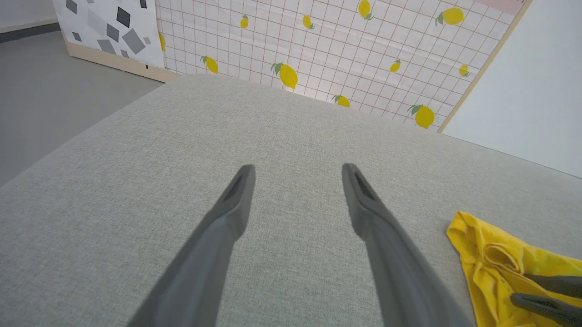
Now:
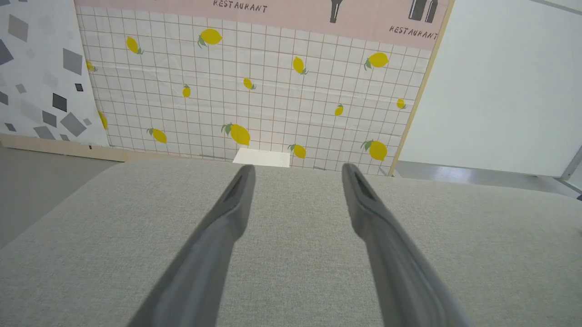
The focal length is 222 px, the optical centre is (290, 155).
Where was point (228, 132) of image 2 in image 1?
[277, 72]
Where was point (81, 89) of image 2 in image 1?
[144, 5]
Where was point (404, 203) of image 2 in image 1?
[454, 154]
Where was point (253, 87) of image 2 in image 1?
[312, 27]
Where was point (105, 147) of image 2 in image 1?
[160, 69]
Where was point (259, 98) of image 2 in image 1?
[315, 40]
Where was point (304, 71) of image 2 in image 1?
[369, 16]
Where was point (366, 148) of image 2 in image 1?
[413, 112]
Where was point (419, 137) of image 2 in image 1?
[471, 113]
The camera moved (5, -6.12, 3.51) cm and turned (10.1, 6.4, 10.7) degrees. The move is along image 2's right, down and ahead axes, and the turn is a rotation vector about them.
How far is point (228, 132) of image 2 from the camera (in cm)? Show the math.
Same point in image 1: (277, 72)
Lens distortion: small
Without the rotation = (277, 72) rotated by (-10.1, -6.4, -10.7) degrees = (242, 119)
Shift in x = 242 - 228 = 14 px
Pixels from centre = 242 - 290 = -48 px
Depth = (focal length * move right - pixels from centre * move ahead) / shift = (222 * 5 - (-48) * 3.51) / 14 = (1110 - (-168.48)) / 14 = 1278.48 / 14 = 91.3 cm
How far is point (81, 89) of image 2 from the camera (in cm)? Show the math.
Same point in image 1: (144, 5)
Lens distortion: too large to triangulate
Depth: about 81.4 cm
